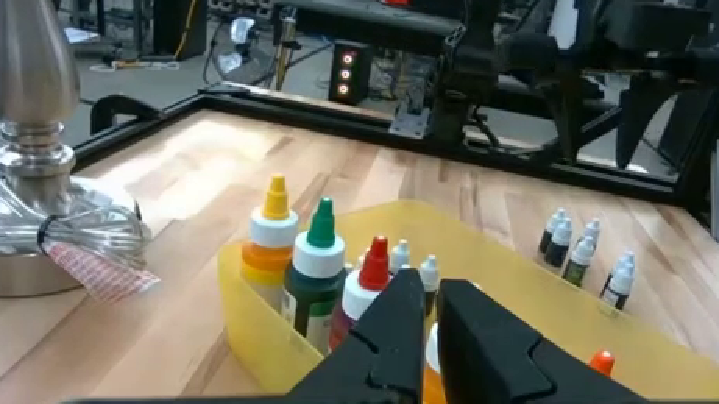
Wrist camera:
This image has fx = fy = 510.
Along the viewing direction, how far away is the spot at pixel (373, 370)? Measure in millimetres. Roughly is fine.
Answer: Roughly 63 mm from the viewpoint.
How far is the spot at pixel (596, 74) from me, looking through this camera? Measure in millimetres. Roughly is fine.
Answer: Maybe 399 mm.
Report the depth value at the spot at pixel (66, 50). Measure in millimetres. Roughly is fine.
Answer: 386 mm from the camera.
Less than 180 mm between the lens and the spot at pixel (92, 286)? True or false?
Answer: False
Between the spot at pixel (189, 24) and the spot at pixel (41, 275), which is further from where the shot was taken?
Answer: The spot at pixel (189, 24), I'd say.
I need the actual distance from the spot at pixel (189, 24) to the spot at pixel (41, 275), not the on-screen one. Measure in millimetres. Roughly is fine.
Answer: roughly 4168 mm
